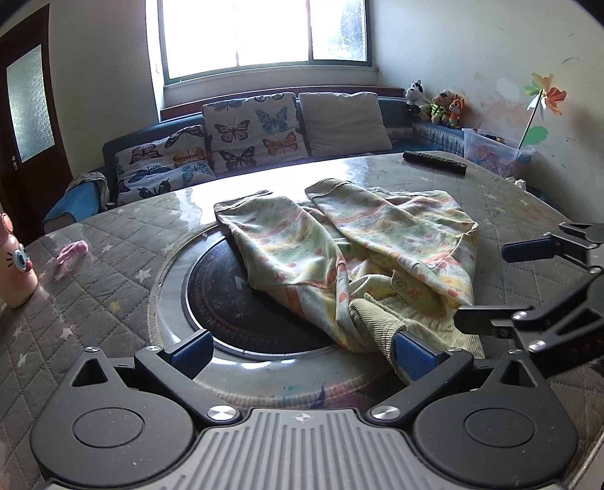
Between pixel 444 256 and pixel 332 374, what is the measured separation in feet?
0.603

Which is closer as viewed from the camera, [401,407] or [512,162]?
[401,407]

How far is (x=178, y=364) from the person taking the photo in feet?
0.331

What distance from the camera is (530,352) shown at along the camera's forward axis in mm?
86

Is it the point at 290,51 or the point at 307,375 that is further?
the point at 290,51

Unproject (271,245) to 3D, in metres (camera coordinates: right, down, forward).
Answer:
(-0.041, -0.023, 0.342)

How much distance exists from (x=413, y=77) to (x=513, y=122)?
1.085m

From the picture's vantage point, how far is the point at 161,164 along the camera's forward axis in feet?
4.843

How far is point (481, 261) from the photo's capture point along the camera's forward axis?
1.009ft

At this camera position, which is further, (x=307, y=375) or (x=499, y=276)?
(x=499, y=276)

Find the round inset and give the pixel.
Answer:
(227, 301)

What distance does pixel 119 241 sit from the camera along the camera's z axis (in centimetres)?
39.8

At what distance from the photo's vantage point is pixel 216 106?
1508 mm

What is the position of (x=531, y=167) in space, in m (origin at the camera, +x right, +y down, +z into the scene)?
(1.359, -0.581, 1.194)

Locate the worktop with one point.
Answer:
[113, 271]

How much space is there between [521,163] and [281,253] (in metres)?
1.590

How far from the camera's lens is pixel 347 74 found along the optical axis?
7.647ft

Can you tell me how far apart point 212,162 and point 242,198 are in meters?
1.343

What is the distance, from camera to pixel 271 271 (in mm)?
279
